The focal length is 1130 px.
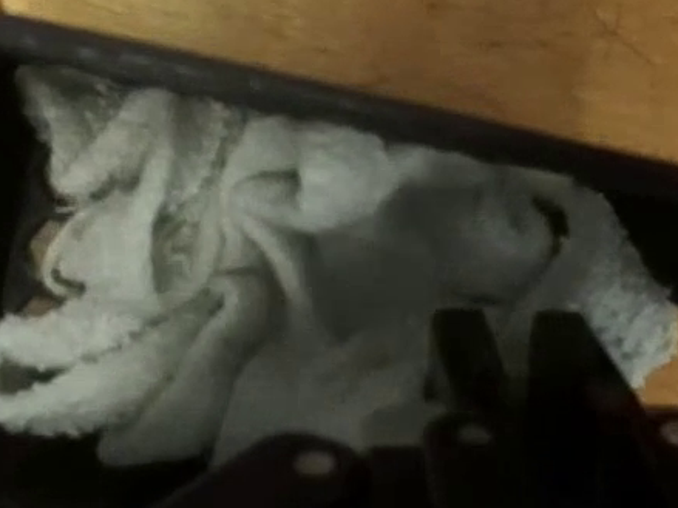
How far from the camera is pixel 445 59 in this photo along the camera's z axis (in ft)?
0.854

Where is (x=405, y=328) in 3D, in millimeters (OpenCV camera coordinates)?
(10, 12, 180)

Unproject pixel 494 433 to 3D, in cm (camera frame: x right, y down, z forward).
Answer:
(1.8, 2.0, 13.0)

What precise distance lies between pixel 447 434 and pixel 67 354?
0.071 metres

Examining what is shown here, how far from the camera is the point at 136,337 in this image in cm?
17.8

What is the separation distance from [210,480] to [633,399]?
0.054 metres

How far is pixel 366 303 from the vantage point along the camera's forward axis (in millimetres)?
181

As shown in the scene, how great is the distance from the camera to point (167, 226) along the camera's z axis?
18.1 cm

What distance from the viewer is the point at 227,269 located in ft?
0.596

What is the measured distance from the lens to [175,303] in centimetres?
17.8

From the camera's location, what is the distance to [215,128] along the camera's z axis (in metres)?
0.182

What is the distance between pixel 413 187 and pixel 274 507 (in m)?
0.080

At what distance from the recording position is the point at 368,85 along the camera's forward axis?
25.9cm

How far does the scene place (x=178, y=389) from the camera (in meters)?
0.176

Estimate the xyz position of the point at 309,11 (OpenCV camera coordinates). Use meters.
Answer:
(-0.007, -0.055, 0.256)
